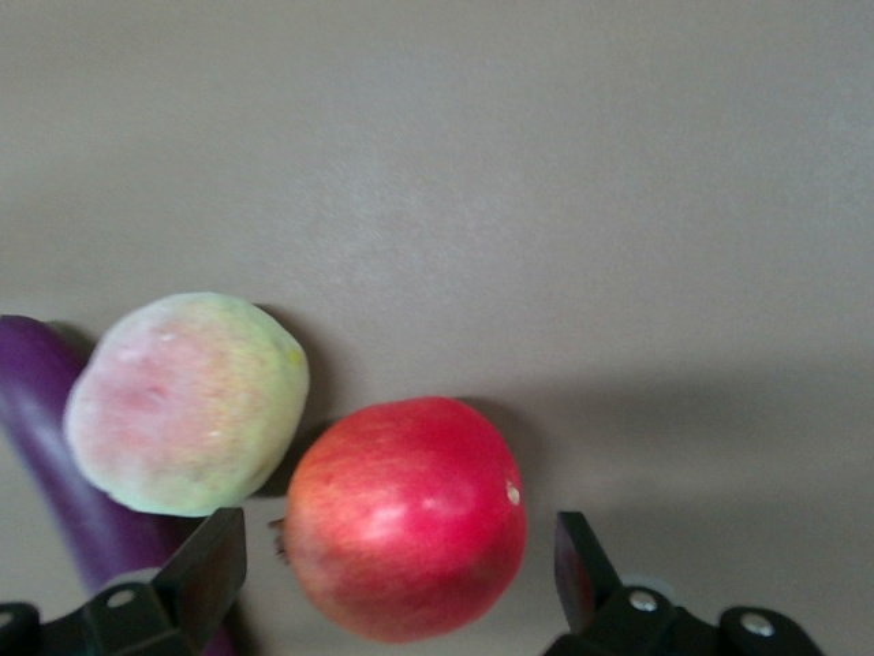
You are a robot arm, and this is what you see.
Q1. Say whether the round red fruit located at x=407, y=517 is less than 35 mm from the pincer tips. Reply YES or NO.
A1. YES

